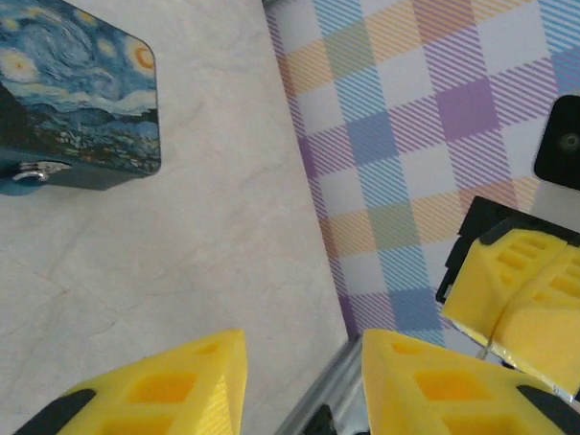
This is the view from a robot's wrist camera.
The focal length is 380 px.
Q: If an object at the centre and the padlock at <27, 176> were listed from right to left, would the padlock at <27, 176> be listed before or after the centre object?
A: After
Q: Would an arrow drawn from the gripper pointing away from the padlock at <27, 176> aim to the left or right?
A: Right
